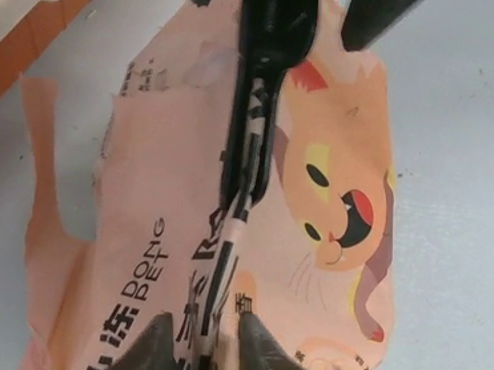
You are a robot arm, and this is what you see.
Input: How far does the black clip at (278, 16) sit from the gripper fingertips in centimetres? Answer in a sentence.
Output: Measured at the fingertips, my distance to the black clip at (278, 16) is 8.6 cm.
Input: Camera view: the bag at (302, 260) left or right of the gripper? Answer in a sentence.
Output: To grasp the bag, the jaws have to slide right.
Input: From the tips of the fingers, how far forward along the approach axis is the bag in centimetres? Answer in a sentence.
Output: Along the gripper's pointing direction, the bag lies ahead of the fingertips by 3.8 cm.
